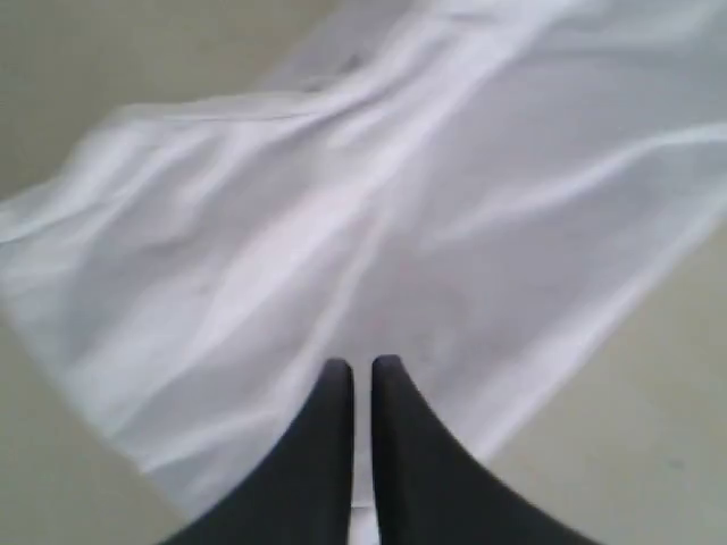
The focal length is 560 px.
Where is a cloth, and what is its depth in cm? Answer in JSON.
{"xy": [341, 227], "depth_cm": 26.9}
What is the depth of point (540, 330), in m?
0.27
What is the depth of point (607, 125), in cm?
27.3
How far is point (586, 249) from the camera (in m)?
0.27
